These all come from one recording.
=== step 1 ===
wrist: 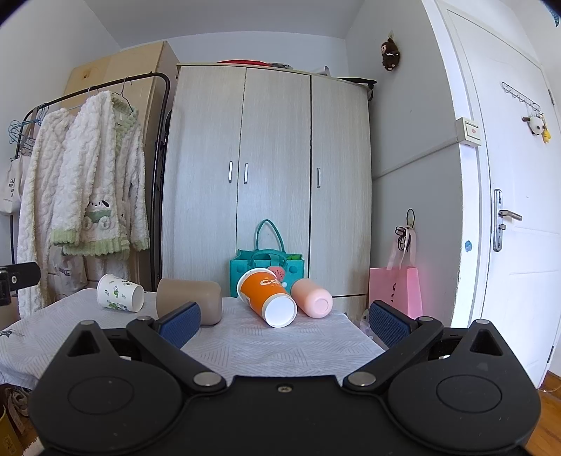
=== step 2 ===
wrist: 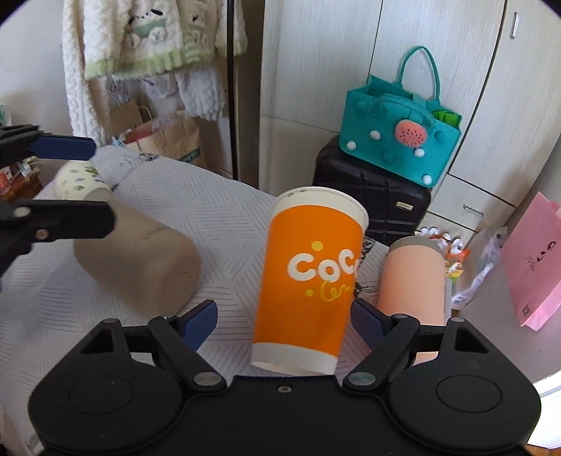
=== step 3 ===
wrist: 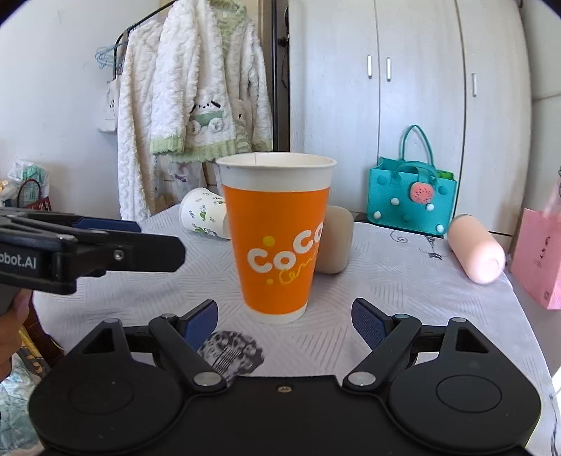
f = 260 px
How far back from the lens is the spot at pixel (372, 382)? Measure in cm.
5.3 cm

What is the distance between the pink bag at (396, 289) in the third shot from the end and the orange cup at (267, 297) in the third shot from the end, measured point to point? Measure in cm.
73.2 cm

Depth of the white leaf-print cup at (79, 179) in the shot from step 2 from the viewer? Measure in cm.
23.3 cm

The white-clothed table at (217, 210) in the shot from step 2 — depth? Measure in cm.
29.3 cm

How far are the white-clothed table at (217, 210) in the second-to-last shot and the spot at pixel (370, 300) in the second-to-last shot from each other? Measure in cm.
19.2 cm

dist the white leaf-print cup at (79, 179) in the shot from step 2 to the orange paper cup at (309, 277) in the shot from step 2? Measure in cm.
28.3 cm

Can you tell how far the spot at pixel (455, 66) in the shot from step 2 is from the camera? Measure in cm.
48.8 cm

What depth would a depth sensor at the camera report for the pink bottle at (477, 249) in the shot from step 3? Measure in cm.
25.4 cm

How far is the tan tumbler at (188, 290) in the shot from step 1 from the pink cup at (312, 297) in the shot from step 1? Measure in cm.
22.4 cm

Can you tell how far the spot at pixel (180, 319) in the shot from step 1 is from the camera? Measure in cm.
10.3 cm

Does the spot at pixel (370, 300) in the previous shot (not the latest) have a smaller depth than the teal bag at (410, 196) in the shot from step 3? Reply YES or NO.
YES

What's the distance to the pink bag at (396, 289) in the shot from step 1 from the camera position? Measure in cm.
97.6 cm

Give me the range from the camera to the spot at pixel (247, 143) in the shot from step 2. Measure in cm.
117.6 cm

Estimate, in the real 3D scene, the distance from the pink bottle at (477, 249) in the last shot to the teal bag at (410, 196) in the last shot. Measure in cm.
56.0 cm

